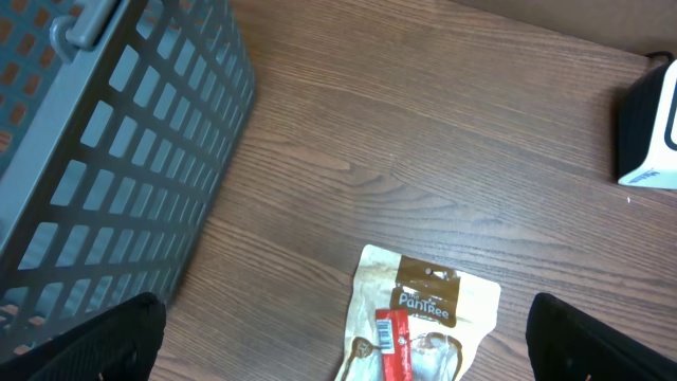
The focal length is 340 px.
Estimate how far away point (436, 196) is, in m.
0.40
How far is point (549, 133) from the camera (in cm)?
40.8
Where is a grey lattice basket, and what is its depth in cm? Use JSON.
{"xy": [111, 179], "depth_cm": 21.6}
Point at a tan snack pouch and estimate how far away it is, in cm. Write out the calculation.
Location: (424, 306)
Edges: (348, 312), (484, 337)
Apparent span = √((484 - 348)² + (337 - 312)²) = 138 px
Physical span ≈ 14.7 cm
Depth = focal length · physical span / apparent span = 340 · 14.7 / 138 = 36.2 cm
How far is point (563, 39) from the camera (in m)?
0.43
